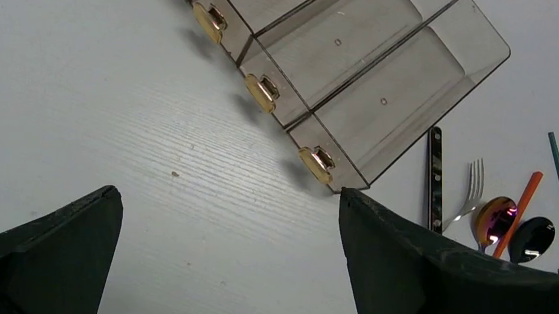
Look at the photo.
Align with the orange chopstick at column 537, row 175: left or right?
Hmm, right.

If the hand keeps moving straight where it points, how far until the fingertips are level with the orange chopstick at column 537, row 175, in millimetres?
The orange chopstick at column 537, row 175: 176 mm.

